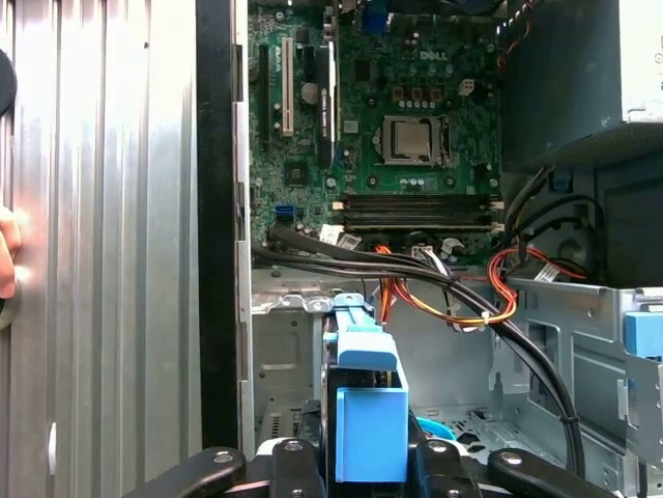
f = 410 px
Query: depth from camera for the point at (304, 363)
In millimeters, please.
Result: Estimated at 391mm.
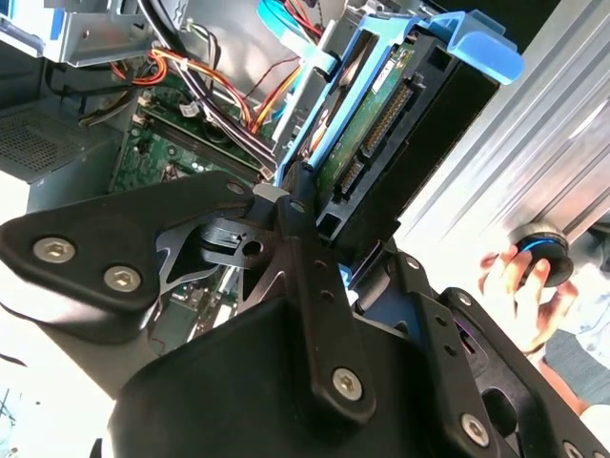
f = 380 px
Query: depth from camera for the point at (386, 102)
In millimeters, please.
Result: Estimated at 106mm.
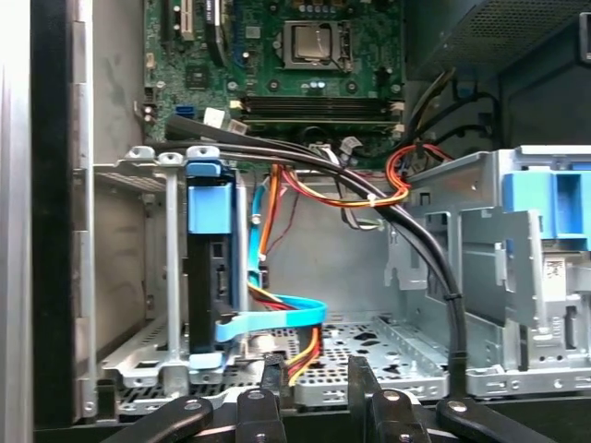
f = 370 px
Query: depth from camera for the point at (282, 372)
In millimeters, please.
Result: Estimated at 145mm.
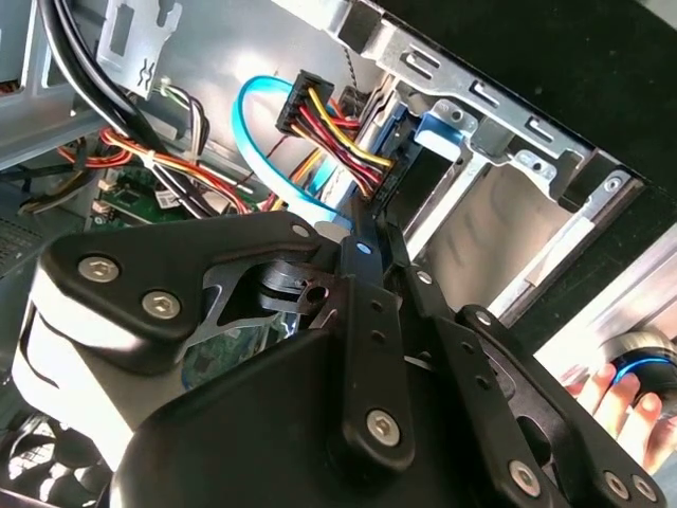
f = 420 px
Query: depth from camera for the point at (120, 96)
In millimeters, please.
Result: Estimated at 201mm.
